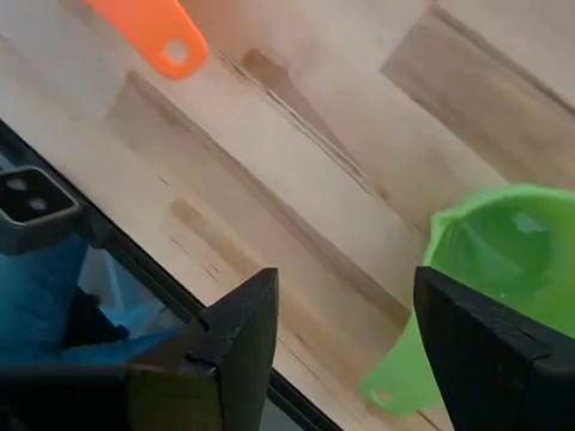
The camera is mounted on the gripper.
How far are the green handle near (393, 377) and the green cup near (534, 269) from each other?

about 92 millimetres

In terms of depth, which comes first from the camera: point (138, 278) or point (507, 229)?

point (507, 229)

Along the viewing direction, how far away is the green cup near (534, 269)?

about 191 millimetres

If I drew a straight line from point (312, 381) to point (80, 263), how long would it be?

about 185 millimetres

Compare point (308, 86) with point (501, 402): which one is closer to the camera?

point (501, 402)

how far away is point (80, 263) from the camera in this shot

about 291 millimetres

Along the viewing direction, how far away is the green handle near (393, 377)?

about 186 millimetres

